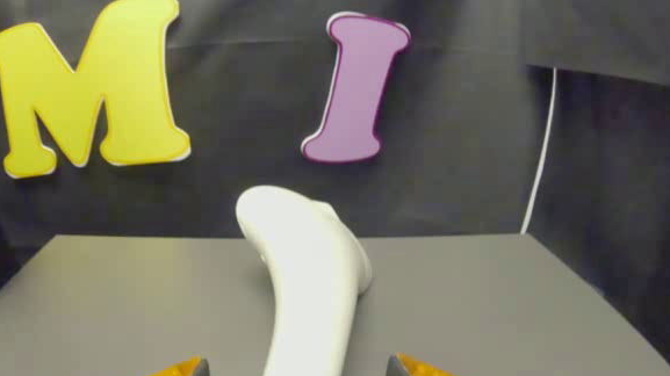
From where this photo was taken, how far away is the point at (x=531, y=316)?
232 mm or so.
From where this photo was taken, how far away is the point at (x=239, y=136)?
609 mm or so.
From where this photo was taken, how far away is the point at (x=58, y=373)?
148 mm or so.
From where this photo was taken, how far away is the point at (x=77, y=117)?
502 mm or so.
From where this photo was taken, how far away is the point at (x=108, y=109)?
517 mm or so.
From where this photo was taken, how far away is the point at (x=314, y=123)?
638 mm or so.
